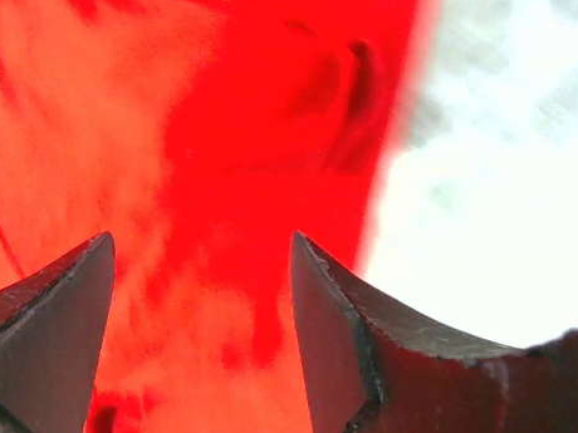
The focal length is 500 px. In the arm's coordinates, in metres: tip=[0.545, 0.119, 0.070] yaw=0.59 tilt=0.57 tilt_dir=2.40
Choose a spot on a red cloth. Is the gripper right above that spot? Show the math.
Red cloth: at (47, 68)
Going straight down, the gripper lands at: (225, 191)
Error right in the picture ≈ -0.068 m
Error up in the picture ≈ 0.048 m
Picture right, in the arm's axes = (cos(yaw), sin(yaw)) = (cos(0.59), sin(0.59)) = (0.831, 0.556)
Picture up, in the arm's axes = (-sin(yaw), cos(yaw)) = (-0.556, 0.831)
Move = error right × picture right + error up × picture up = -0.068 × (0.831, 0.556) + 0.048 × (-0.556, 0.831) = (-0.083, 0.002) m
Goal = tip + move = (0.545, 0.119) + (-0.083, 0.002) = (0.462, 0.121) m
Length of the move = √((-0.083)² + 0.002²) = 0.083 m
Lined up (within 0.02 m)? 0.083 ≥ 0.02, so no
